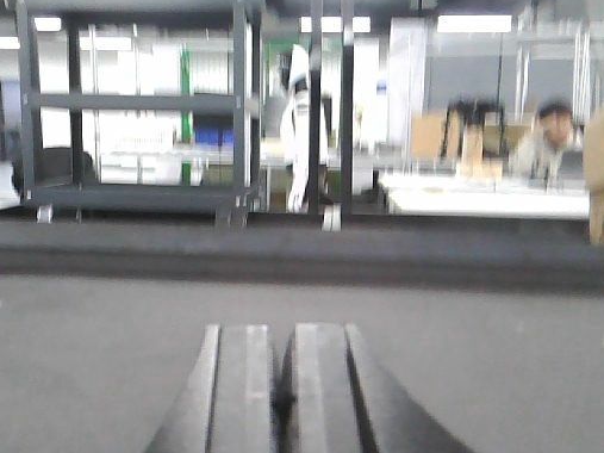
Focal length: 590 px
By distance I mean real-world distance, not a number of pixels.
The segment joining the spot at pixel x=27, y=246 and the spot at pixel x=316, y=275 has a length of 51cm.
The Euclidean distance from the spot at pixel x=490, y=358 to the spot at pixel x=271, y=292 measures 37cm.
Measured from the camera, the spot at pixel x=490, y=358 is 69cm away.
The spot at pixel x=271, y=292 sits 95cm from the camera.
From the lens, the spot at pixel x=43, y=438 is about 50cm away.
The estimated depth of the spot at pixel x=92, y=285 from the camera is 98cm.
